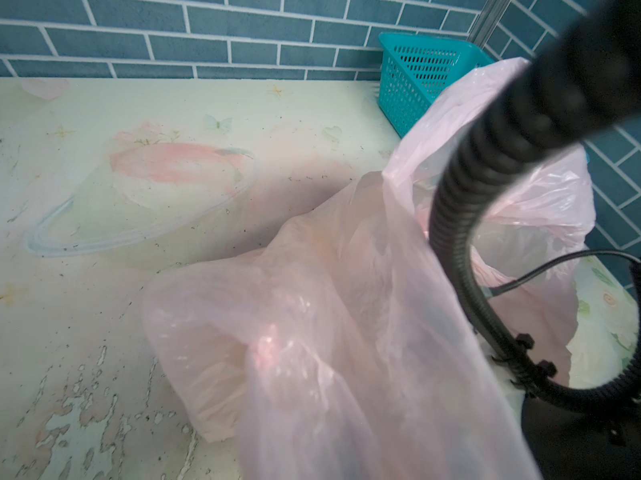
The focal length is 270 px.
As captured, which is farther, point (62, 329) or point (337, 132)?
point (337, 132)

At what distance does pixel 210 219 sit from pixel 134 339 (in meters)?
0.149

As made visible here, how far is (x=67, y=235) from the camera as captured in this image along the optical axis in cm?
30.9

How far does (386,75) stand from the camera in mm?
529

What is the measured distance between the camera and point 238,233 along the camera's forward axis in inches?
13.86

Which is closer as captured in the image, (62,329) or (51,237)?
(62,329)

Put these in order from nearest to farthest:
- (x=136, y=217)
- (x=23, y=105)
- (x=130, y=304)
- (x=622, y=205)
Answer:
(x=130, y=304) → (x=136, y=217) → (x=23, y=105) → (x=622, y=205)

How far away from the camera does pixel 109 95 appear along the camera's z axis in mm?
434

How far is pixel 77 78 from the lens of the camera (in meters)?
0.467

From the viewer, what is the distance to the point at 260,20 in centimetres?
50.7

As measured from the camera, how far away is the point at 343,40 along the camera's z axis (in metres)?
0.589

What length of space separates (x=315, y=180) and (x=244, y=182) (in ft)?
0.349

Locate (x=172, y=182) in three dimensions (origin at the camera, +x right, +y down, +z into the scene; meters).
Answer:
(-0.194, -0.069, 0.373)

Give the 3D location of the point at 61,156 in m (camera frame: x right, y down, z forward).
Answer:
(-0.321, -0.096, 0.360)

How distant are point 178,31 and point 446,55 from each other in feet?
1.718

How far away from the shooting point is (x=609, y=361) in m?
0.361

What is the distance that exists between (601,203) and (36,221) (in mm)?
890

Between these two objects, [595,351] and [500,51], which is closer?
[595,351]

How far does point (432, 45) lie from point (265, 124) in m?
0.392

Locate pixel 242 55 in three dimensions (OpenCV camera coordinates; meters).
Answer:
(-0.143, -0.320, 0.536)

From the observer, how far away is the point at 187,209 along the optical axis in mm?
356

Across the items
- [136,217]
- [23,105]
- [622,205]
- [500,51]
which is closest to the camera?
[136,217]

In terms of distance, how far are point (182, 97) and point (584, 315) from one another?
721mm
